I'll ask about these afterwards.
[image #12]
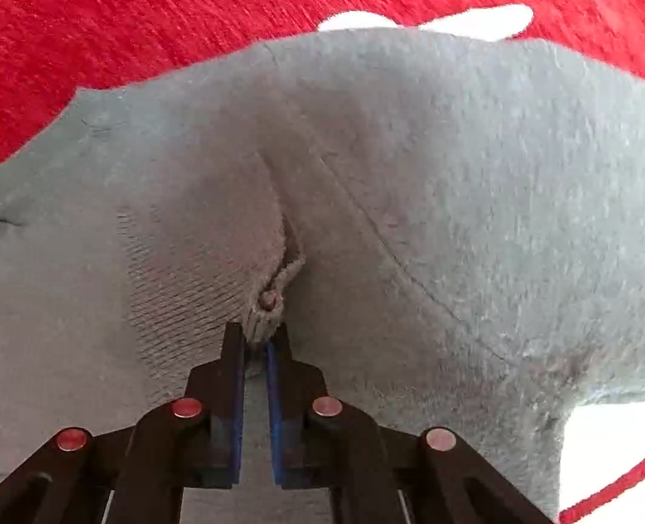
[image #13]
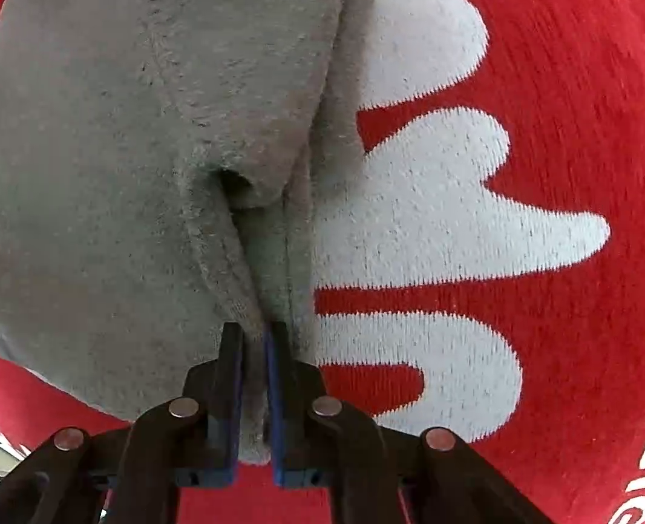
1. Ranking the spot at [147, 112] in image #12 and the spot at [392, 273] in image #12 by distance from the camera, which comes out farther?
the spot at [147, 112] in image #12
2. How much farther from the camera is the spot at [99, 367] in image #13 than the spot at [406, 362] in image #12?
2.7 cm
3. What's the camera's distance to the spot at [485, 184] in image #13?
around 13.3 cm
